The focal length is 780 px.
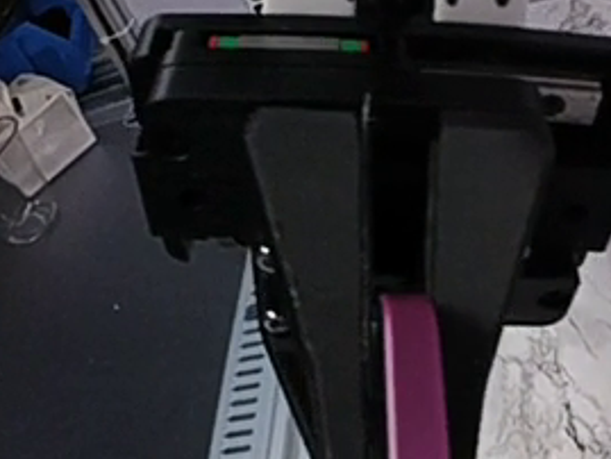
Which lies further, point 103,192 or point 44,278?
point 103,192

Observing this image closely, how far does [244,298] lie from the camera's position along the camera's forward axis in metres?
0.53

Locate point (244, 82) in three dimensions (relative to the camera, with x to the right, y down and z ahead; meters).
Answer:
(-0.011, -0.025, 0.133)

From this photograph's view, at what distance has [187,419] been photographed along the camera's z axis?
0.47m

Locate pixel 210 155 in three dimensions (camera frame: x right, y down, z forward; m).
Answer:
(-0.017, -0.013, 0.141)

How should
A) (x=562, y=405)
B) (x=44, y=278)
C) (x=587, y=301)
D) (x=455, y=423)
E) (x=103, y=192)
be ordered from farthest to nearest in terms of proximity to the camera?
(x=103, y=192)
(x=44, y=278)
(x=587, y=301)
(x=562, y=405)
(x=455, y=423)

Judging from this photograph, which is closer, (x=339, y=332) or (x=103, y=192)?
(x=339, y=332)

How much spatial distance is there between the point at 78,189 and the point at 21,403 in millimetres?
245

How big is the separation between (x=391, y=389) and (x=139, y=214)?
57.0 cm

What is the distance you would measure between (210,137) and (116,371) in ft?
1.37

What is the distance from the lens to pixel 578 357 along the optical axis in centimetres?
39.0

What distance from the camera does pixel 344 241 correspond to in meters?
0.12

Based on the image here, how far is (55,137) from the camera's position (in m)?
0.75

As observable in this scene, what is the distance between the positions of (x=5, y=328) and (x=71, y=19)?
46.3 centimetres

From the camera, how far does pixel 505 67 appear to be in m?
0.14

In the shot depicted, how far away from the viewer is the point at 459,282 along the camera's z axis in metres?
0.12

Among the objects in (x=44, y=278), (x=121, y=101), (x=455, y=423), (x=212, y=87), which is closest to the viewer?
(x=455, y=423)

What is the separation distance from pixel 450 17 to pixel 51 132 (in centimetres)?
64.8

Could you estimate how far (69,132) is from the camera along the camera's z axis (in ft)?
2.48

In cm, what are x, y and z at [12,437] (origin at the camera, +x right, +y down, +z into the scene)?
(-20.9, 14.3, 51.6)

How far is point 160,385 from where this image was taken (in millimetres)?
498

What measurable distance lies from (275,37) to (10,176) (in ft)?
2.15

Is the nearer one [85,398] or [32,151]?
[85,398]
